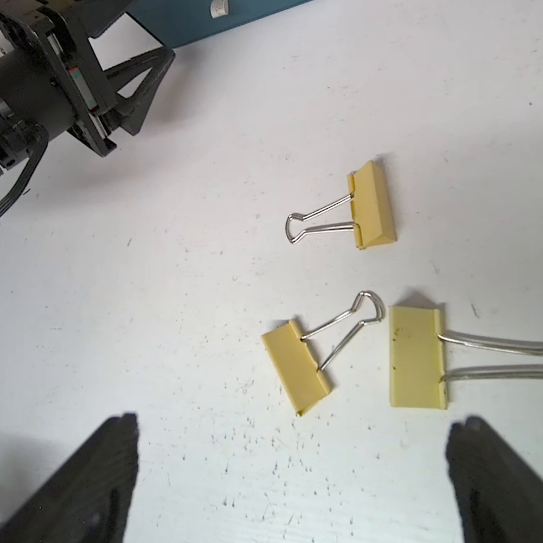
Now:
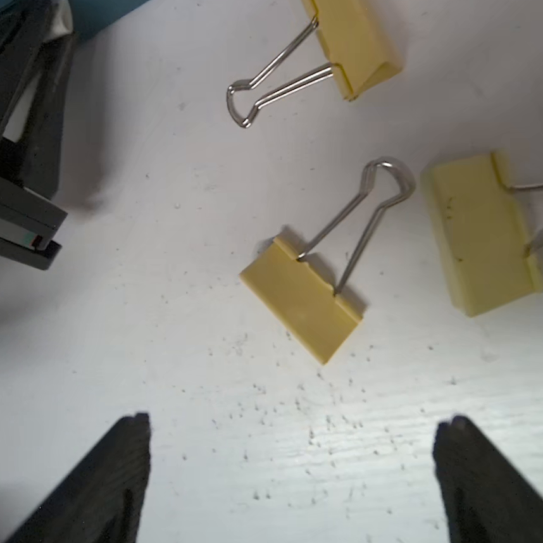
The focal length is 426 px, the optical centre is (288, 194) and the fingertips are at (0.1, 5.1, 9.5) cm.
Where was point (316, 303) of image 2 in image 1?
[304, 372]
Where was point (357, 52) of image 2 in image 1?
[371, 223]
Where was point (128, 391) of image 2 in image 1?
[161, 396]
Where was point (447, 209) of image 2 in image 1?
[394, 334]
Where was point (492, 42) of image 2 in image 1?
[451, 243]
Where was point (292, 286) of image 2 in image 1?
[292, 356]
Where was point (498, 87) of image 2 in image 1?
[448, 271]
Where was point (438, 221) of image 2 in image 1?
[389, 341]
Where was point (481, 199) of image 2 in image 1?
[419, 337]
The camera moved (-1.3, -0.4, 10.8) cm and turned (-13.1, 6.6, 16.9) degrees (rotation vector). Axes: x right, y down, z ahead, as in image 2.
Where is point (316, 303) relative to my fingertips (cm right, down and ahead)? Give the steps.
In image 1: (304, 372)
Lens distortion: small, but non-square pixels can throw off triangulation
Estimated depth: about 18.3 cm
Right of the camera: about 1.2 cm
Down from the camera: about 4.4 cm
Offset = (right, down, depth) - fingertips = (1.2, 4.4, 18.3) - (0.1, 5.1, 9.5) = (1.1, -0.7, 8.8) cm
Between the fingers? no
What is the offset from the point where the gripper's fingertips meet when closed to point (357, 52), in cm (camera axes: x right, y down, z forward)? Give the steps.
In image 1: (371, 223)
Lens distortion: small, but non-square pixels can throw off triangulation
Estimated depth: about 17.5 cm
Right of the camera: about 2.8 cm
Down from the camera: about -5.4 cm
Offset = (right, down, depth) - fingertips = (2.8, -5.4, 17.5) - (0.1, 5.1, 9.5) = (2.7, -10.5, 8.0) cm
Between the fingers? no
